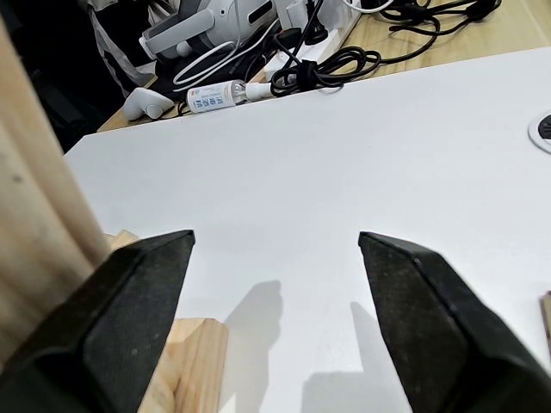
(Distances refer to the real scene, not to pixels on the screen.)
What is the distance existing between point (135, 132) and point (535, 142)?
1.773 feet

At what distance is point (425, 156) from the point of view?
0.683 feet

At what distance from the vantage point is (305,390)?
0.141 m

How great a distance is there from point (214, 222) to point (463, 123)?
23.0 centimetres

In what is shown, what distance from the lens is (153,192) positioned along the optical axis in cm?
32.5

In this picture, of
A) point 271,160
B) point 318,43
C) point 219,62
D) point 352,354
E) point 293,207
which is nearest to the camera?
point 352,354

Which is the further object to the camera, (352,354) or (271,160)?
(271,160)

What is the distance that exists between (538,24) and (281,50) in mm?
310

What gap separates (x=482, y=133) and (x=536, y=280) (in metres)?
0.122

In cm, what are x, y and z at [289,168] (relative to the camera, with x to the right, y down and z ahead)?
(1.5, -5.3, 25.9)

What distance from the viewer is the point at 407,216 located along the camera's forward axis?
0.598ft

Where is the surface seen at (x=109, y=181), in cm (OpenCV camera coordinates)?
(-24.6, -6.1, 39.1)

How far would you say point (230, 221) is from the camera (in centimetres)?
24.4

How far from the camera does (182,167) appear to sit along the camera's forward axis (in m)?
0.338

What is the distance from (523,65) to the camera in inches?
9.04

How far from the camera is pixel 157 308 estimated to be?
0.075 metres

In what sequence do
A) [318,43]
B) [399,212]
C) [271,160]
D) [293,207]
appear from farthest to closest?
[318,43], [271,160], [293,207], [399,212]

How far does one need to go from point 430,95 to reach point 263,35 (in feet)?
1.141

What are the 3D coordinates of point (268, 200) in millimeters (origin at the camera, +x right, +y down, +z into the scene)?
(-6, -20, 242)

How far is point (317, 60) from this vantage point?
352 millimetres

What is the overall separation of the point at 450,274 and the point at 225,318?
0.155 meters

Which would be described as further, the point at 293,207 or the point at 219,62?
the point at 219,62

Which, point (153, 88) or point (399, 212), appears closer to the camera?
point (399, 212)
